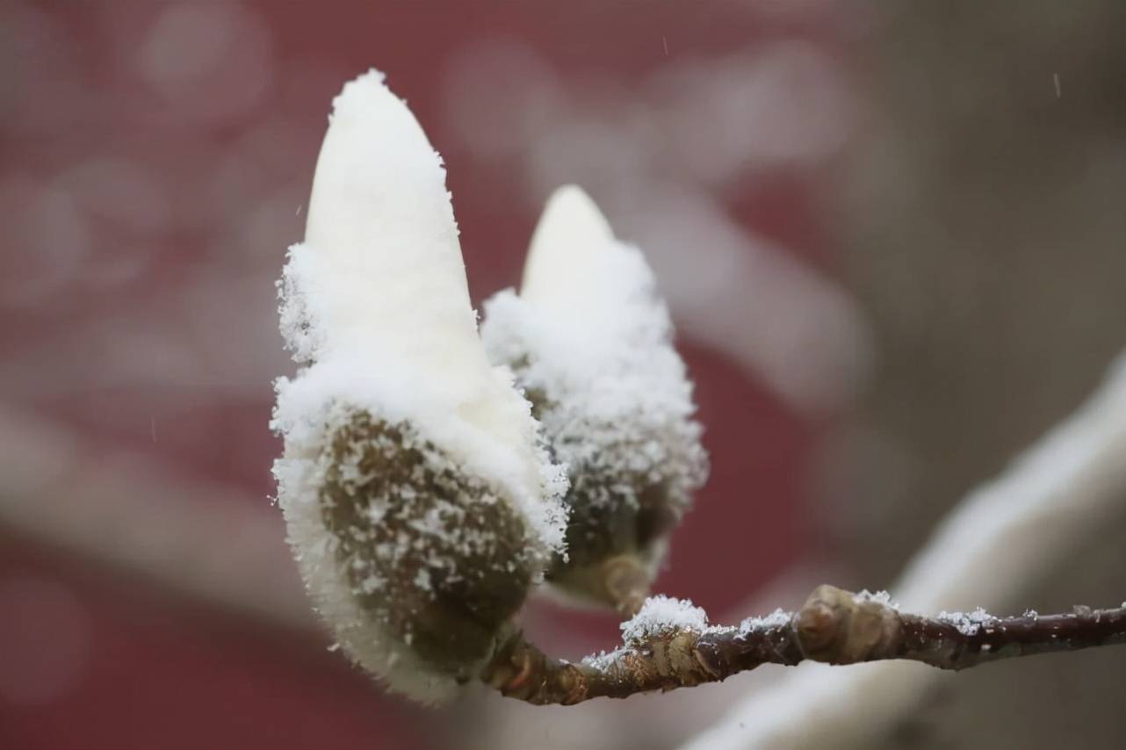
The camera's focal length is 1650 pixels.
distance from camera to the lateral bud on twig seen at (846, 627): 11.7 centimetres
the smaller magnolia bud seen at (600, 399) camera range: 15.9 centimetres
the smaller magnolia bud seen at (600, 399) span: 4.1 centimetres
